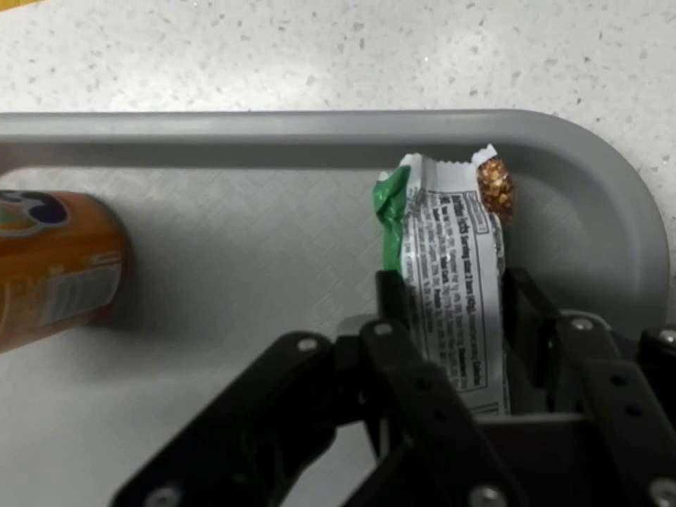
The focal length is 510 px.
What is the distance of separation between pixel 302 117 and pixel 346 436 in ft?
0.425

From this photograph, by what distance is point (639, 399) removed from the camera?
8.8 cm

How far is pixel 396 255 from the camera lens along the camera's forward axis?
16.7 centimetres

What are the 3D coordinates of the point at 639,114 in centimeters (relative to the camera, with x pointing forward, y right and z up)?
(18.2, 11.0, 5.1)

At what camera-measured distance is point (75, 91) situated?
22.2 centimetres

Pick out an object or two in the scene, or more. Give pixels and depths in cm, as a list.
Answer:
- snack bar (449, 247): 16.0 cm
- grey tray (243, 236): 21.3 cm

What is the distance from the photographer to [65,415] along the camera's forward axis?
0.238 metres

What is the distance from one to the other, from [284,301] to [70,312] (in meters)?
0.078

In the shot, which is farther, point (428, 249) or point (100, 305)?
point (100, 305)

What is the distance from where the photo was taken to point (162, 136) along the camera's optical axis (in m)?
0.200

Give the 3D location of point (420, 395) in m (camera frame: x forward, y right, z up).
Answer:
(0.093, 0.015, -0.026)

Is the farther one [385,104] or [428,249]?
[385,104]

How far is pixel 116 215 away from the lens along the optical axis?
0.728ft

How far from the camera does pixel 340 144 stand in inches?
7.44

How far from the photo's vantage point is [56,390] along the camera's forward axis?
0.237 metres

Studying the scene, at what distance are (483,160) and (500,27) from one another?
0.181ft

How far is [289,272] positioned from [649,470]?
0.510 ft
